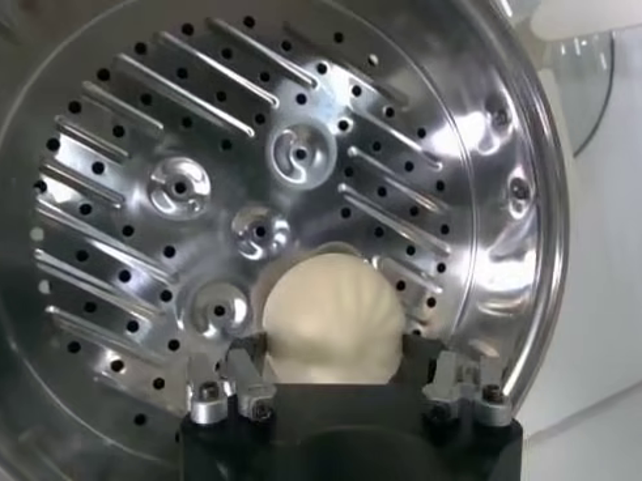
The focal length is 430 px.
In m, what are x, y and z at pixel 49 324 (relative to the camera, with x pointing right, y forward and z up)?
(-0.139, 0.216, -0.043)

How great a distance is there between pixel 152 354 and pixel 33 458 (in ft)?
0.228

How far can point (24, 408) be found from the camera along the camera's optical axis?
193 mm

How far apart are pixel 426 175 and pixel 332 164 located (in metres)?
0.058

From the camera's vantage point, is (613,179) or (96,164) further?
(613,179)

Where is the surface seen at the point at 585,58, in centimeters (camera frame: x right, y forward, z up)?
(28.9, 47.5, 19.9)

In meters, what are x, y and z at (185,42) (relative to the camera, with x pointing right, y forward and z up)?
(-0.074, 0.235, 0.108)

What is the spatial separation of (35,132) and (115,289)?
0.289 ft

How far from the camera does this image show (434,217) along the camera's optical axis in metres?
0.265

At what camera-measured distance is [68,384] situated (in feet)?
0.709

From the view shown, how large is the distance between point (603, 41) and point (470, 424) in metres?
0.520

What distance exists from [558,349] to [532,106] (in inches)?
15.96

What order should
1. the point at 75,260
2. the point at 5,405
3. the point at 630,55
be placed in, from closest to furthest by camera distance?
the point at 5,405, the point at 75,260, the point at 630,55

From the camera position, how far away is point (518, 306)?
0.778ft

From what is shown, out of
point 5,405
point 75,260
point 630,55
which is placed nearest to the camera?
point 5,405

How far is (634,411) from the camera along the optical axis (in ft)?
1.481

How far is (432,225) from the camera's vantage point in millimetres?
265

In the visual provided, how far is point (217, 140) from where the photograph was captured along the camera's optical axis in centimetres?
24.1

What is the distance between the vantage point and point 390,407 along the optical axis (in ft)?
0.503

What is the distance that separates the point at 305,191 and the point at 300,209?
11mm

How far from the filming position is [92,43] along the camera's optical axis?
218 millimetres

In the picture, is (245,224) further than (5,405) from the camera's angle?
Yes

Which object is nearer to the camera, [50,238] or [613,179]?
[50,238]
